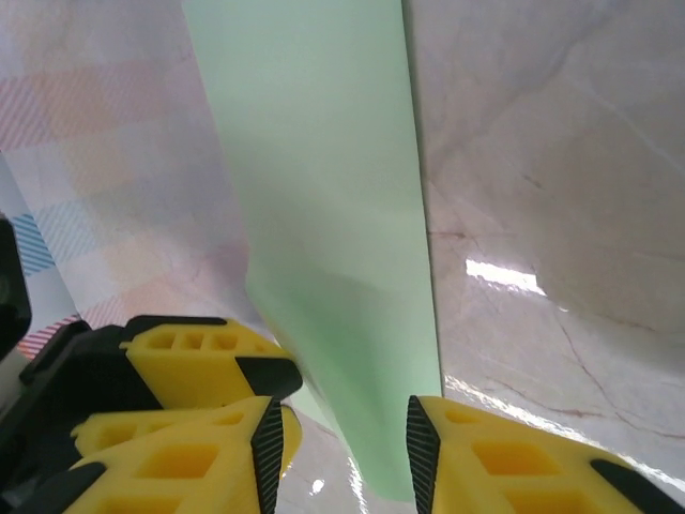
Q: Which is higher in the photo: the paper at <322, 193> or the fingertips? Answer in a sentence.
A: The paper at <322, 193> is higher in the photo.
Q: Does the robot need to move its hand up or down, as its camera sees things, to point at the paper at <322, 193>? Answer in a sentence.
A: Move up in the image.
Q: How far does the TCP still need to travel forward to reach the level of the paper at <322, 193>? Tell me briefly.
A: About 6.6 cm.
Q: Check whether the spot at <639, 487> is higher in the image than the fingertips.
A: No.
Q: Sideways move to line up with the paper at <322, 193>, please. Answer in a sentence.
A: It's 0.7 cm to the left.
